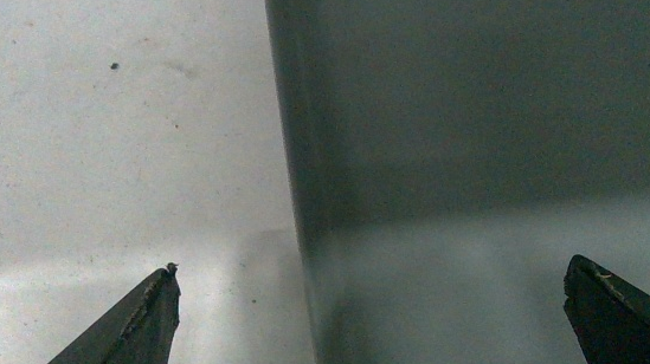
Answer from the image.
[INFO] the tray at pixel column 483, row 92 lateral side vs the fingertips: right
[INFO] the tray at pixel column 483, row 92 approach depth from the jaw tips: 7.0 centimeters
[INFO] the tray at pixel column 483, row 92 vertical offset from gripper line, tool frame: up by 1.4 centimeters
